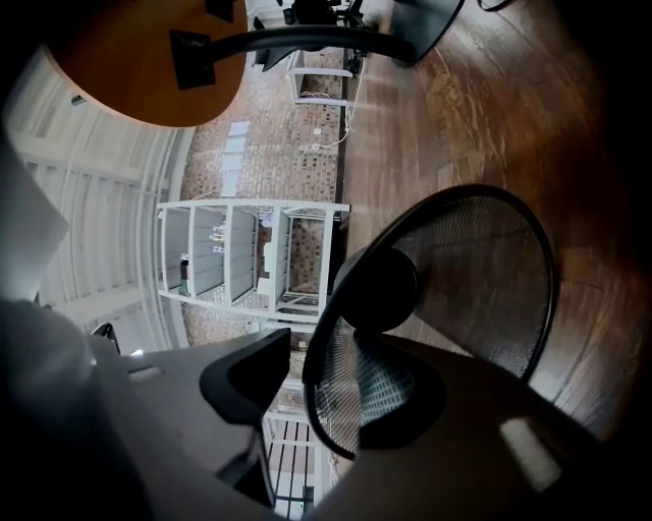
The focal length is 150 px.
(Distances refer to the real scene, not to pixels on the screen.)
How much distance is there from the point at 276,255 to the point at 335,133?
5.414 ft

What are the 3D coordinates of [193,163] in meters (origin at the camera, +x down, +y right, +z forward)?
(-1.332, -1.864, 1.567)

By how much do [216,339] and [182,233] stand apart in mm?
1562

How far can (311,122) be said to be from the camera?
1.570 m

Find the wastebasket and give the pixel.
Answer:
(479, 276)

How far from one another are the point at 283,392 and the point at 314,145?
3627 mm

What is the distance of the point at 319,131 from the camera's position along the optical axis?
5.214 feet

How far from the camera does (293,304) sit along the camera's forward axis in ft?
5.715

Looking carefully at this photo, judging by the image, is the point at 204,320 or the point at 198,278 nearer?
the point at 198,278

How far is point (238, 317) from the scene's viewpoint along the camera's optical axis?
183.2 centimetres

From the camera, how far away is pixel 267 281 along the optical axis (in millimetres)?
1295

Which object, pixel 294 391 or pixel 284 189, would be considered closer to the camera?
pixel 284 189

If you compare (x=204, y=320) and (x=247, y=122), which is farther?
(x=204, y=320)

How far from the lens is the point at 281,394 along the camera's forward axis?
2005 millimetres

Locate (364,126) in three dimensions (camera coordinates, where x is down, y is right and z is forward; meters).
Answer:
(-0.818, 0.243, 0.776)

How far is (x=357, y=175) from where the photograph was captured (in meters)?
0.985

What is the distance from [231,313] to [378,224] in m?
2.128

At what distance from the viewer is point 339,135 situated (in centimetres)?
159.7
